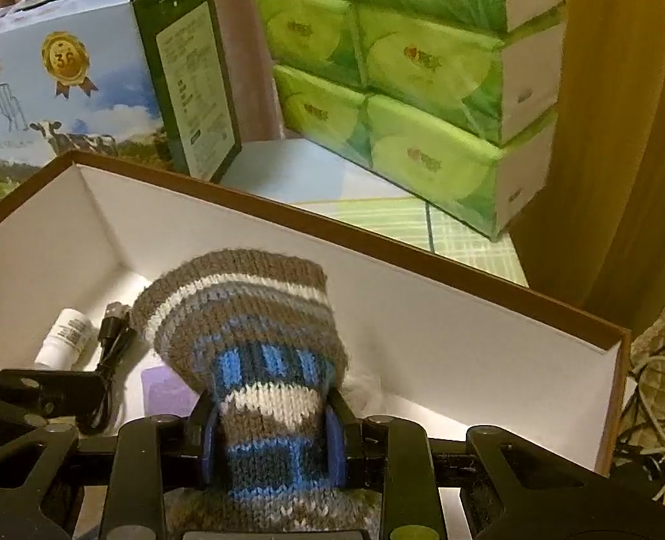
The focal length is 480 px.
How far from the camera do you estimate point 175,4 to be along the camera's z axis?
1.017ft

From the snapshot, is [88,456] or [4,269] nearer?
[88,456]

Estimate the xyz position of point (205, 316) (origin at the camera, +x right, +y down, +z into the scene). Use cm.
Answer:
(-3.6, 1.3, 13.3)

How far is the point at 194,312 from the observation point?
0.446 feet

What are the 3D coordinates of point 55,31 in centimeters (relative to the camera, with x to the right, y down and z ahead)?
(-19.6, -17.8, 28.0)

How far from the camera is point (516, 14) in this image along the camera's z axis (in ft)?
0.80

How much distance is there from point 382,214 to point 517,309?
0.22 m

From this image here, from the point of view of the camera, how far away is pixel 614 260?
0.63 metres

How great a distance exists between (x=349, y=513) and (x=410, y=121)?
0.32 metres

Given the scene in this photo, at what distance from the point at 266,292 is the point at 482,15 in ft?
0.73

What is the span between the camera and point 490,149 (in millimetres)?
315

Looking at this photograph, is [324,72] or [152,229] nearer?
[152,229]

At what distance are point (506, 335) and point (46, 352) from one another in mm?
274

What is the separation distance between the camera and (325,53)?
0.38 meters

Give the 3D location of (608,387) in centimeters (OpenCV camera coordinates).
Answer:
(10.7, 4.3, 16.0)

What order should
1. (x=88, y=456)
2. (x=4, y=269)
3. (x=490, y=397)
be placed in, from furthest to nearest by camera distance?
(x=4, y=269) → (x=490, y=397) → (x=88, y=456)

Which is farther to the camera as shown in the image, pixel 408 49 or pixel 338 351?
pixel 408 49

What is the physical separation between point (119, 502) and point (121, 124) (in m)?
0.34

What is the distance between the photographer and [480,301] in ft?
0.64

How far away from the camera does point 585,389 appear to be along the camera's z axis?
18.2 cm

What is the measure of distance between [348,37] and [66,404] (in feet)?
1.07

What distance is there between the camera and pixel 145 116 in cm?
32.6

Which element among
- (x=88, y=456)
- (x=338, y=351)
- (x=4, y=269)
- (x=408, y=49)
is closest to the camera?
(x=88, y=456)
